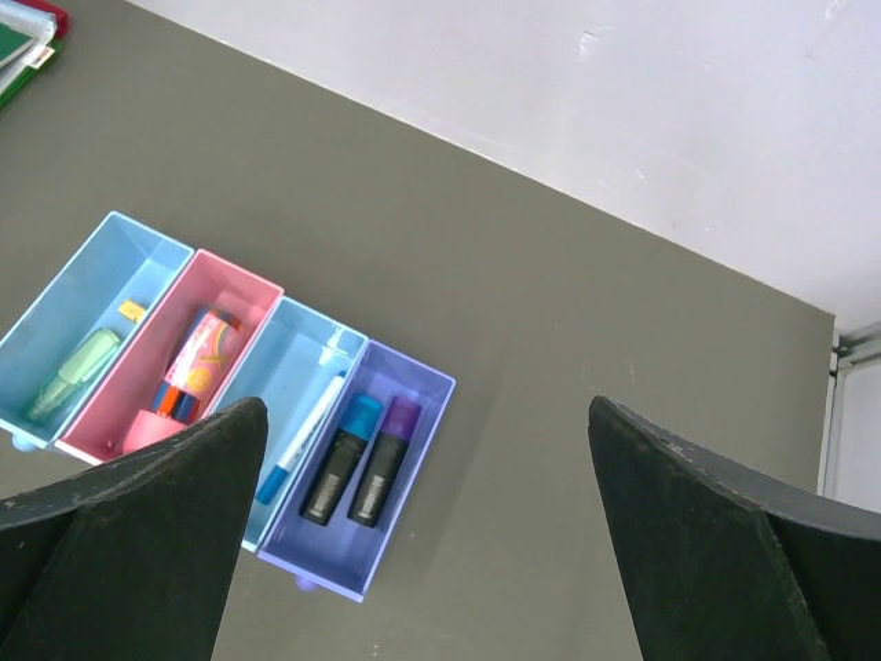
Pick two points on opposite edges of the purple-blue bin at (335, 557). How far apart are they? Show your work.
Real size: about 17.2 cm
Edge pixels: (306, 585), (413, 359)
Size in the image = sqrt((413 - 306)^2 + (585 - 359)^2) = 250 px
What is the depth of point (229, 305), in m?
0.468
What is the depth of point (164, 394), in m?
0.400
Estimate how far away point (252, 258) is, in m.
0.493
